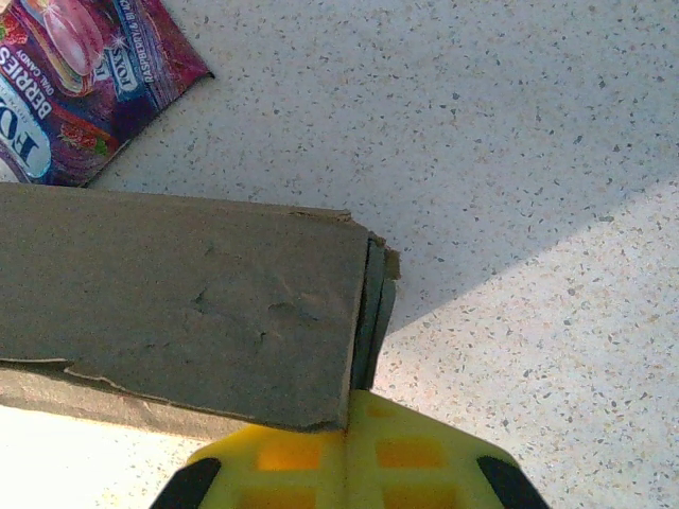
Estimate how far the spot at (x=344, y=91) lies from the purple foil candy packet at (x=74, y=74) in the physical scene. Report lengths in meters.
About 0.169 m.
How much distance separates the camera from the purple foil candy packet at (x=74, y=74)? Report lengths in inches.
About 10.1 in.
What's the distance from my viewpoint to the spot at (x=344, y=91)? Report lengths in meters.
About 0.254 m.
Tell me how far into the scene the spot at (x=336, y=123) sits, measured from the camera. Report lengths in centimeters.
About 25.5 cm.
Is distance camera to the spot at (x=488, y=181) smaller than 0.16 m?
No.
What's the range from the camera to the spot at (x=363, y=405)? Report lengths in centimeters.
About 8.1 cm.
